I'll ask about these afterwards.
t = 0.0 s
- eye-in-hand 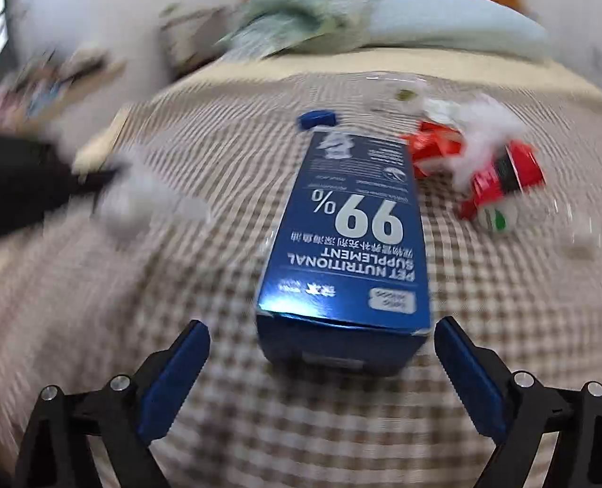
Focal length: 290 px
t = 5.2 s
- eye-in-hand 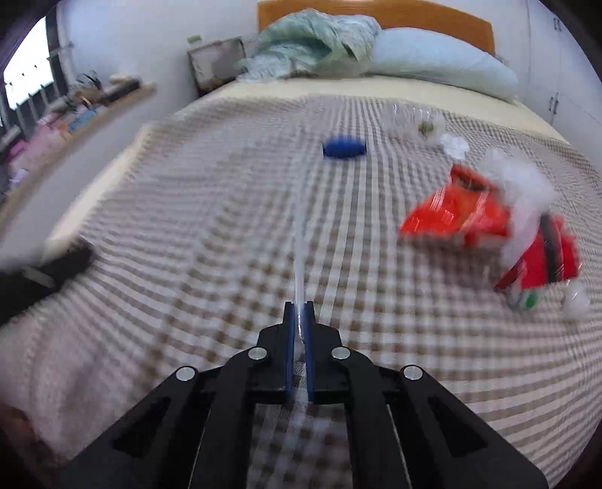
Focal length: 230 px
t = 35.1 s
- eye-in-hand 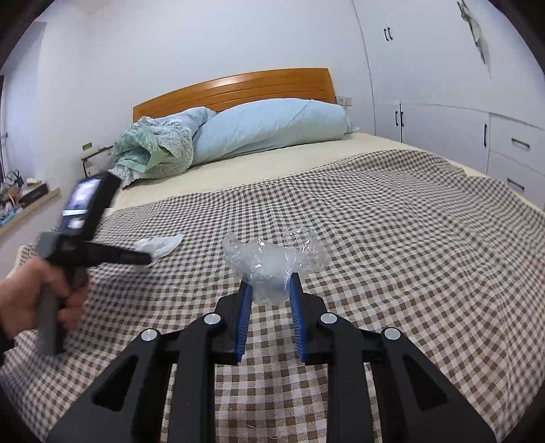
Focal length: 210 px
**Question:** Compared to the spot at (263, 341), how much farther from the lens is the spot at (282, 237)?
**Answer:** 13.6 cm

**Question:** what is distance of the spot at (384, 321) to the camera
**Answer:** 14.2 cm

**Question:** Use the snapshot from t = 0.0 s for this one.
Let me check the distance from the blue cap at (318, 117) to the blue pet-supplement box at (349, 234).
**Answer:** 27.0 cm

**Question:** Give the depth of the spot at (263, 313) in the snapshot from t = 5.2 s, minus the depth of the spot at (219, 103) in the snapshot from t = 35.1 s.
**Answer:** -125.3 cm

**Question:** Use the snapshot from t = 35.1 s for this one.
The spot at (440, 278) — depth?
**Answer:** 16.0 cm

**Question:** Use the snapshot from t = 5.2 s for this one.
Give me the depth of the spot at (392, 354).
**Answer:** 12.1 cm

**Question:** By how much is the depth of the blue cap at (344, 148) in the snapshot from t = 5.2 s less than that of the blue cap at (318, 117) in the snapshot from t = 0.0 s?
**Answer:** 9.4 cm

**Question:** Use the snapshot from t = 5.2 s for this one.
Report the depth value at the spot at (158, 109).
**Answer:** 108.2 cm

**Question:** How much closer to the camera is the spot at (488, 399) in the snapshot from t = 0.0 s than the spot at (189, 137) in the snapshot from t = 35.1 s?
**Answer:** 75.9 cm

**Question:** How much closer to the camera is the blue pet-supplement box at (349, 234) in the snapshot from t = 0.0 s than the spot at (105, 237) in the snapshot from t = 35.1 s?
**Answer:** 22.8 cm

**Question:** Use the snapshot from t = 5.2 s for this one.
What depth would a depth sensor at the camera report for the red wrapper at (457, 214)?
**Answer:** 14.1 cm

